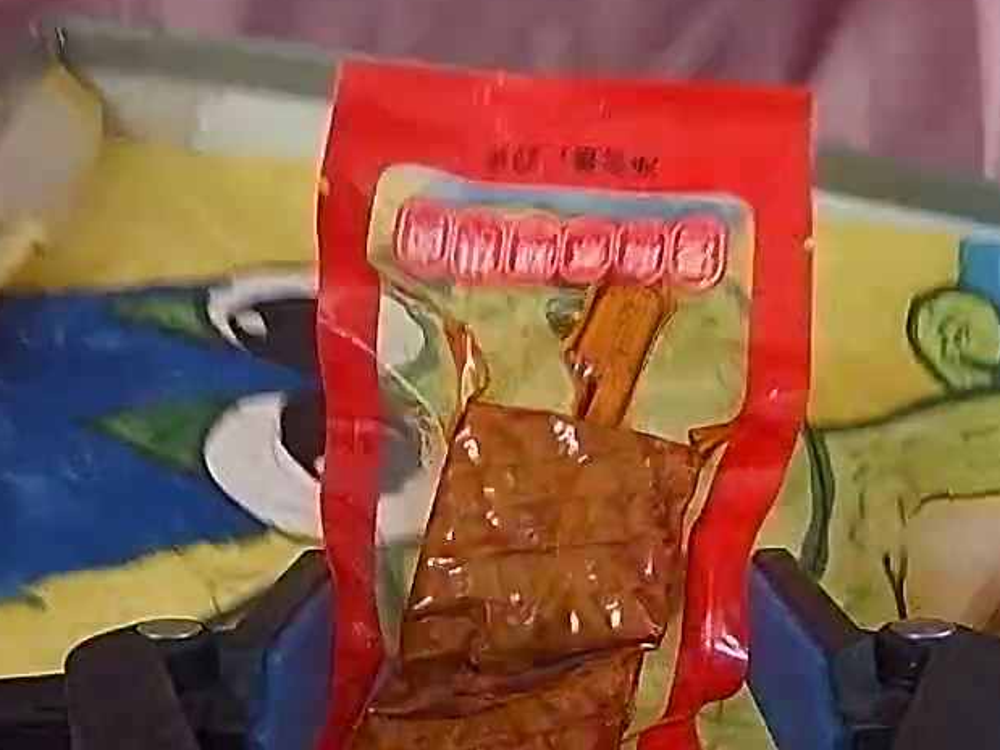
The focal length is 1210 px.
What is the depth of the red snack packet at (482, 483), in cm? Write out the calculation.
True size ≈ 5.7 cm
Endpoints: (322, 478), (774, 494)
Apparent size = √((774 − 322)² + (494 − 478)²) = 452 px
Depth = focal length × true size / apparent size = 1210 × 5.7 / 452 = 15.3 cm
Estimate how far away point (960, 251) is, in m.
0.338
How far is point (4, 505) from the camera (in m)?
0.211
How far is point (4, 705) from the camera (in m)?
0.091
